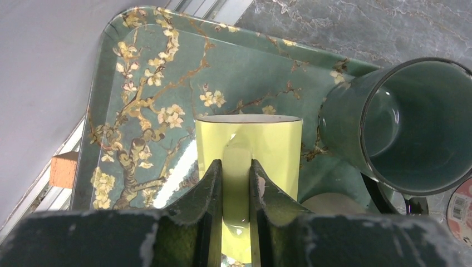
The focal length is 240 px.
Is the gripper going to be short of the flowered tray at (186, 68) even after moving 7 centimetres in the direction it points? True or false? true
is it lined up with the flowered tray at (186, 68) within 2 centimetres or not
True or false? false
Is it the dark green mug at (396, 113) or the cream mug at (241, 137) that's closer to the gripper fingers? Considering the dark green mug at (396, 113) and the cream mug at (241, 137), the one nearest the gripper tips turns out to be the cream mug.
